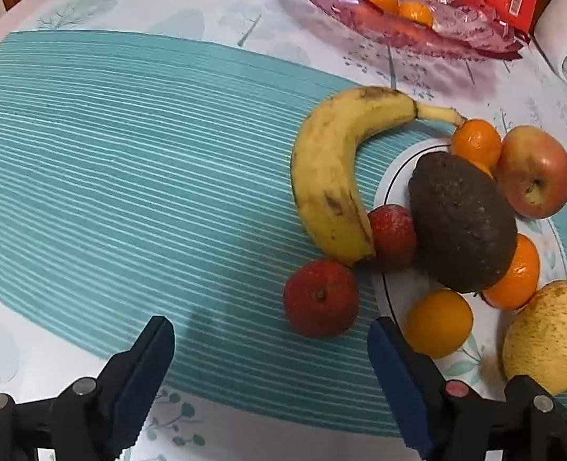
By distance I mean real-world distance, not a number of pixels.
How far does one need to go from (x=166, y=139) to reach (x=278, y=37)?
141 mm

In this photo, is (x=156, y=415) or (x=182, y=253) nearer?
(x=156, y=415)

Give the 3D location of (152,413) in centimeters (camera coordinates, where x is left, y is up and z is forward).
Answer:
(5.8, -8.2, 12.1)

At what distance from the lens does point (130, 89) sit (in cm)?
19.2

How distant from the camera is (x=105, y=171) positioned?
0.164 m

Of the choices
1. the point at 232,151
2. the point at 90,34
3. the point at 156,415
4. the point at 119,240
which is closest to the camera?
the point at 156,415

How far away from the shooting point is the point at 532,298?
5.51 inches

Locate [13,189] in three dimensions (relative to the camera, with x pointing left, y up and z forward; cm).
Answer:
(16.6, 2.7, 14.9)

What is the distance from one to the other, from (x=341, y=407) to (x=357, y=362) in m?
0.024

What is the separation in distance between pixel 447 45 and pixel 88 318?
27.3 centimetres

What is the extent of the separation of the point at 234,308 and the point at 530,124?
1.202ft

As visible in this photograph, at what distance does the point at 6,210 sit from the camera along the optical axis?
0.143 meters

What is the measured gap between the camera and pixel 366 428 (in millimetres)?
134

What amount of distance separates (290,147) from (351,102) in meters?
0.045

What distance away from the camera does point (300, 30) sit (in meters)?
0.250

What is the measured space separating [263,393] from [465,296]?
129 millimetres

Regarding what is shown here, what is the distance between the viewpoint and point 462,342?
13.4 centimetres

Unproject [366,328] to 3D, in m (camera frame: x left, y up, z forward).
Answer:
(-0.042, -0.049, 0.155)

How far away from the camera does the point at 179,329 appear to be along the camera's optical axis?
0.139 meters

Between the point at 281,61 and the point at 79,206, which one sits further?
the point at 281,61

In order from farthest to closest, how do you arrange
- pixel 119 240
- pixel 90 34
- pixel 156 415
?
pixel 90 34, pixel 119 240, pixel 156 415

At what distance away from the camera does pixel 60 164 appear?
161 mm

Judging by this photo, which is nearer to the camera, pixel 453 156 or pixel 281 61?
pixel 453 156
